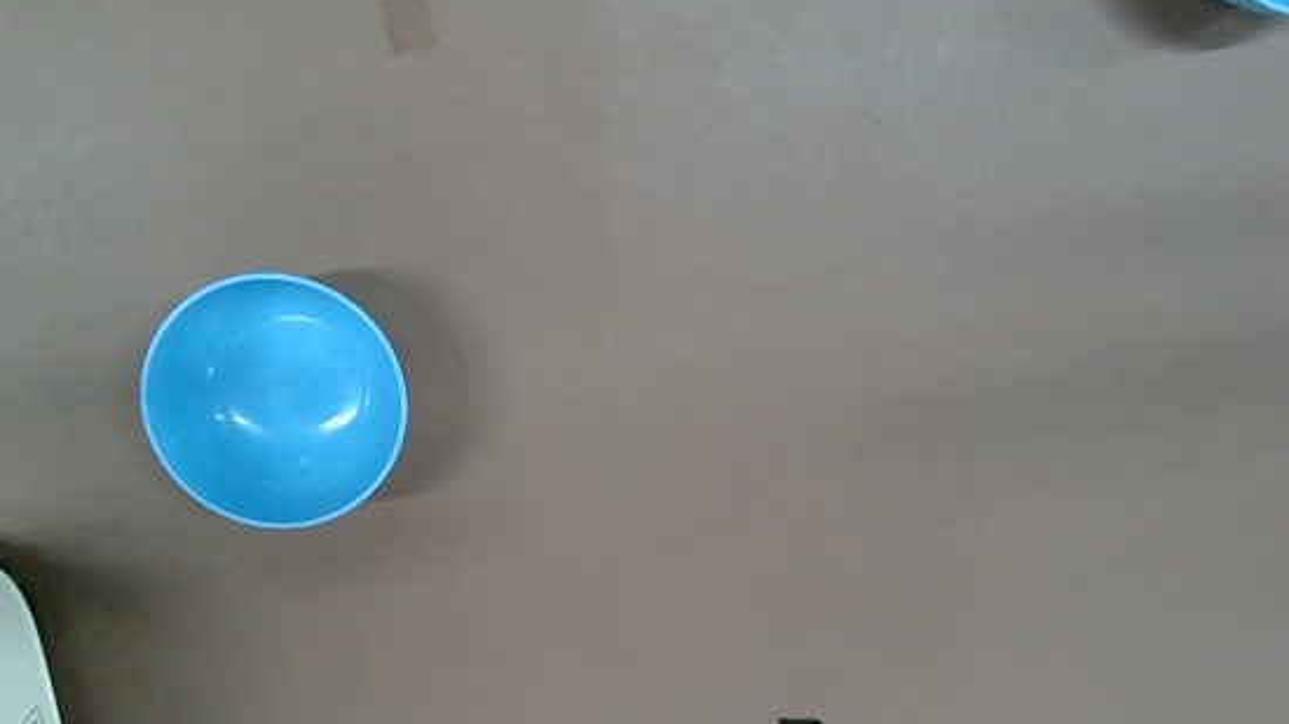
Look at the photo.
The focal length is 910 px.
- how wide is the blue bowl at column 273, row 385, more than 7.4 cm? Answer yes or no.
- Yes
